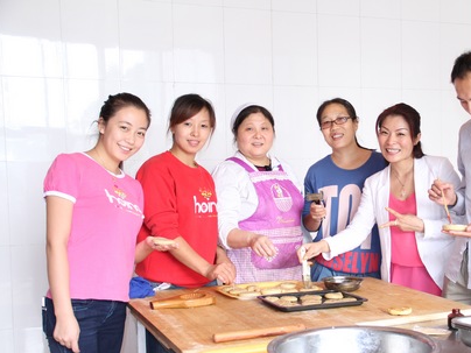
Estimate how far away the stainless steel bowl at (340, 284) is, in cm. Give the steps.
Opposite edges: (323, 281), (362, 281)
True span: about 13.4 cm
Span in the image = 362 - 323 = 39 px
Focal length: about 590 px
Depth = focal length * true span / span in the image = 590 * 13.4 / 39 = 202.7 cm
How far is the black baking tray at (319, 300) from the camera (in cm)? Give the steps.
Opposite edges: (264, 304), (363, 297)
True span: about 29.6 cm
Span in the image = sqrt((363 - 264)^2 + (304 - 297)^2) = 99 px
Depth = focal length * true span / span in the image = 590 * 29.6 / 99 = 176.4 cm
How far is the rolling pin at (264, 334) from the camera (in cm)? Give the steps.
Opposite edges: (212, 338), (305, 327)
True span: about 23.0 cm
Span in the image = sqrt((305 - 212)^2 + (338 - 327)^2) = 94 px
Depth = focal length * true span / span in the image = 590 * 23.0 / 94 = 144.4 cm
